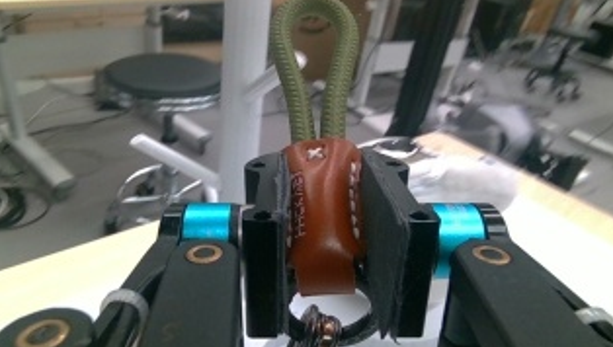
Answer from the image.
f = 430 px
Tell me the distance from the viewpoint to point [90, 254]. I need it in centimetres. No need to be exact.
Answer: From where the picture was taken, point [90, 254] is about 34 cm away.
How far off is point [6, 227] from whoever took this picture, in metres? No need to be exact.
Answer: Seen from the camera, point [6, 227] lies at a depth of 1.19 m.
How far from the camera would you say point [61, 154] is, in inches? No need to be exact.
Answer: The z-distance from the camera to point [61, 154] is 61 in.
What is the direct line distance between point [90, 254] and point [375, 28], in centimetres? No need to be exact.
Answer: The estimated distance from point [375, 28] to point [90, 254] is 206 cm.
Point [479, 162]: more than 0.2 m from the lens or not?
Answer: yep
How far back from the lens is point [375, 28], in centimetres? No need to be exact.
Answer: Point [375, 28] sits 217 cm from the camera.
